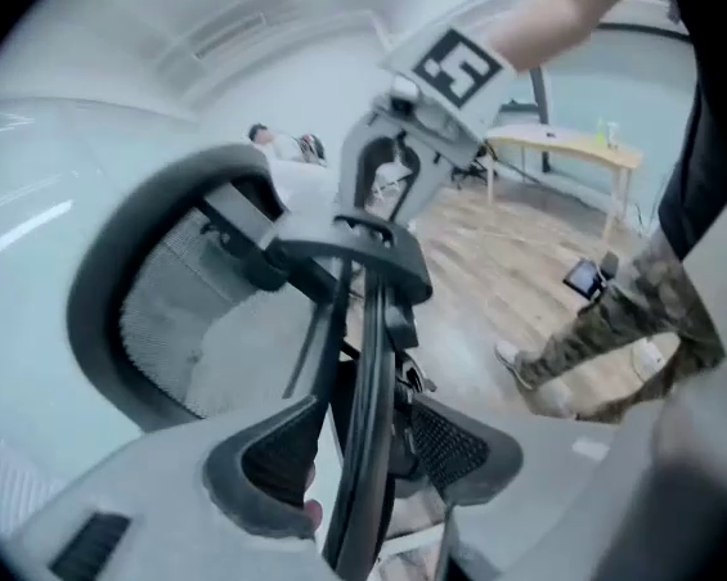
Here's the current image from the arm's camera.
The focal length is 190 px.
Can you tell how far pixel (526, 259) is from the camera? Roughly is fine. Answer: Around 127 cm
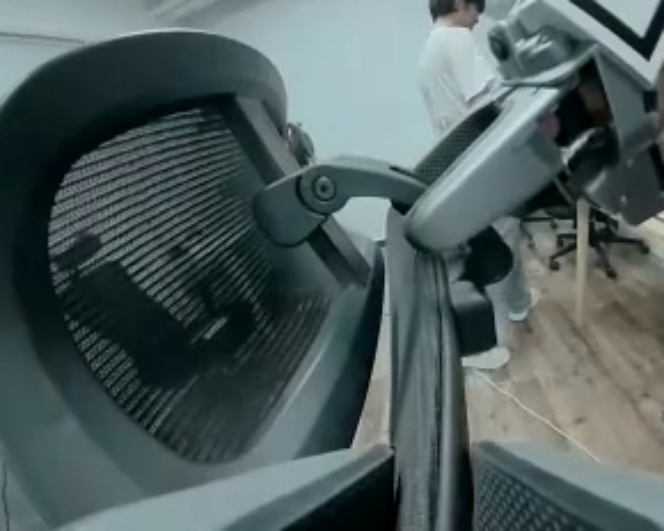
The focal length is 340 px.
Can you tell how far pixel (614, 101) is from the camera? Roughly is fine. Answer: Around 11 cm
